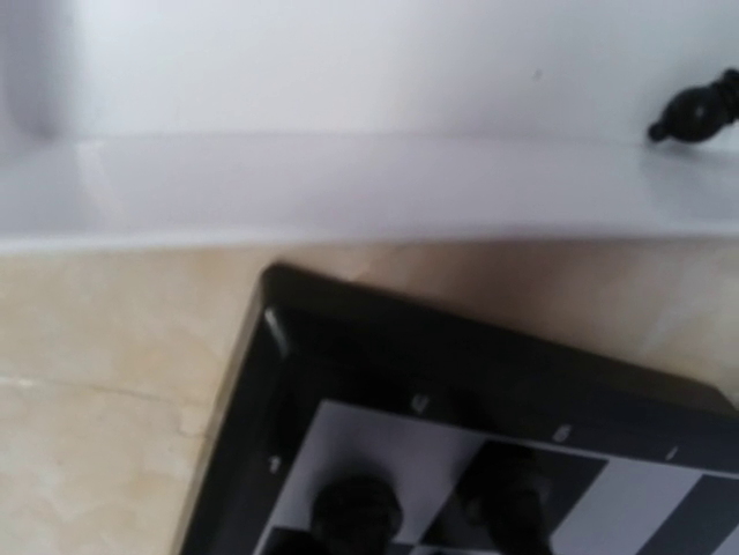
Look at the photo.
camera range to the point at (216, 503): 0.105 meters.
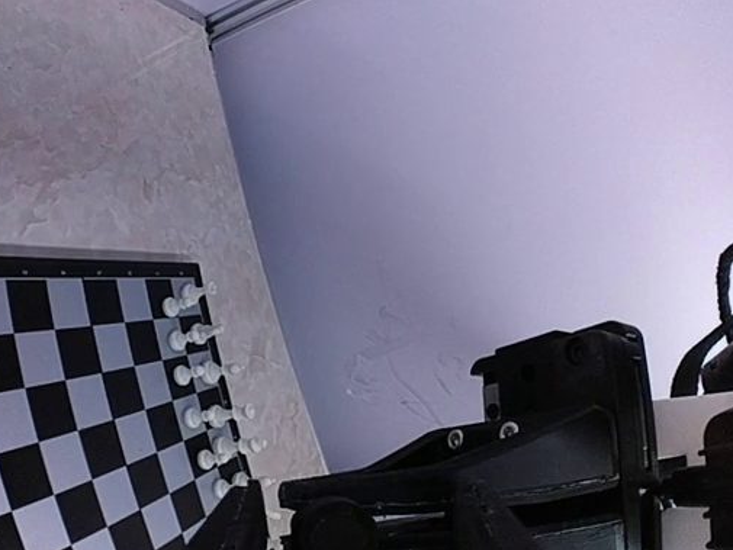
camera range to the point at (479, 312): 0.605 meters.
